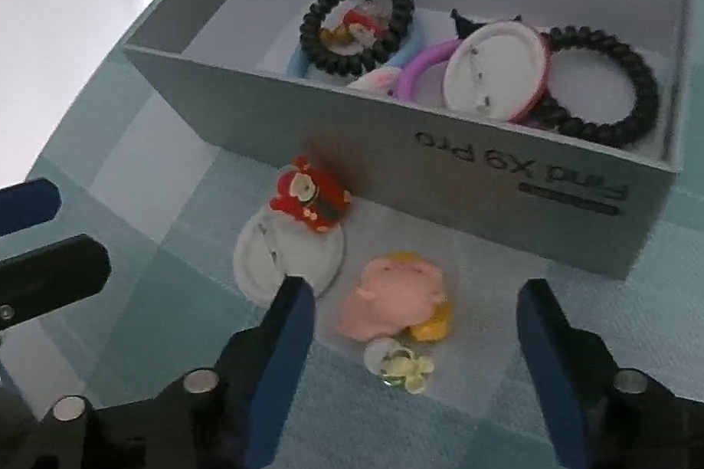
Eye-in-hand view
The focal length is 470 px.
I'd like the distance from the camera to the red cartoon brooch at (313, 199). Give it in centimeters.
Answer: 14.8 centimeters
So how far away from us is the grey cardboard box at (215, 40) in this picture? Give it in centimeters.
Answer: 18.7 centimeters
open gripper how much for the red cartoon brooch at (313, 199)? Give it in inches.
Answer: 0.7 inches
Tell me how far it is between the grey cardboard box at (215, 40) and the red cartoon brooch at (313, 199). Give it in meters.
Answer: 0.094 meters
